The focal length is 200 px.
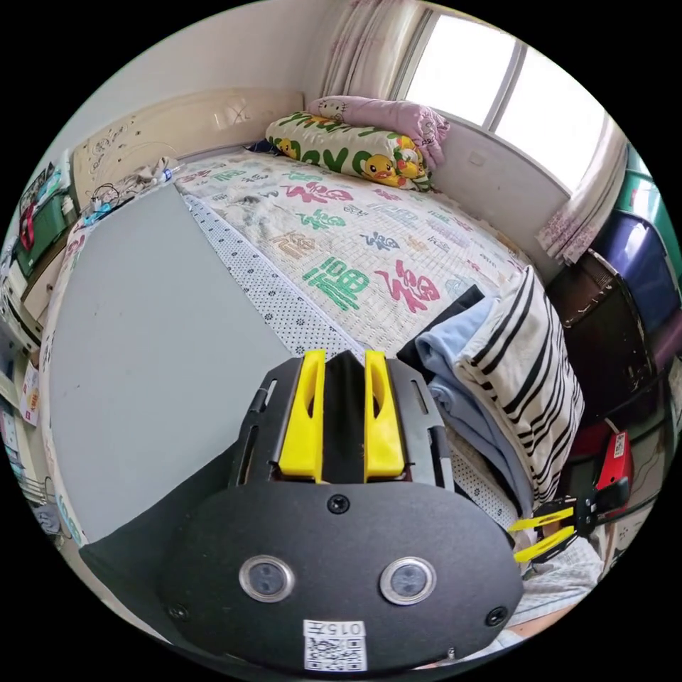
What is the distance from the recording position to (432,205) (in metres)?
1.10

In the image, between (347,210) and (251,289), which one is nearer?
(251,289)

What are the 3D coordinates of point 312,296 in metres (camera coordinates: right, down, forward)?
(-0.065, -0.109, 0.416)

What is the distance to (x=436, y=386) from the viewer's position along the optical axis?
33.3 cm

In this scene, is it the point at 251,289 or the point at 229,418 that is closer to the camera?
the point at 229,418

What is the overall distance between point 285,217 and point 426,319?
554 mm

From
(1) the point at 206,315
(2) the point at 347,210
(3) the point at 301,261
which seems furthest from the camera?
(2) the point at 347,210

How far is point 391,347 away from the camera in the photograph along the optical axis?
0.39 meters

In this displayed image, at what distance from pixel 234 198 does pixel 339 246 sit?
57.5cm

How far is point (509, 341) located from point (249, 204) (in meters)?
0.91

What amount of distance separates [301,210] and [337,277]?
0.39 m

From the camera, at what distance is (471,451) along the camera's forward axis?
308 millimetres

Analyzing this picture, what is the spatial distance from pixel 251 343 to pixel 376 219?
2.279ft

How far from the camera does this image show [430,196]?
1264 mm

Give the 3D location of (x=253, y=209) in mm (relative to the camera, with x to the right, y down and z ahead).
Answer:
(-326, -503, 582)

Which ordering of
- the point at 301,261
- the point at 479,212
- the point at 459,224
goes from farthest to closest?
1. the point at 479,212
2. the point at 459,224
3. the point at 301,261

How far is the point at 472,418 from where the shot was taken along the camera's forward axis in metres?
0.30

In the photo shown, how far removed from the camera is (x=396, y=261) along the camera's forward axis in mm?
560

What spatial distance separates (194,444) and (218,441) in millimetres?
39

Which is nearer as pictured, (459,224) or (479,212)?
(459,224)

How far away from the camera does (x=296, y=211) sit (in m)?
0.61

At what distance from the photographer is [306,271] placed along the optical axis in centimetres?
45.4

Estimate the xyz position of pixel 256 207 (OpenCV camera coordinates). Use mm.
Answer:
(-322, -521, 593)
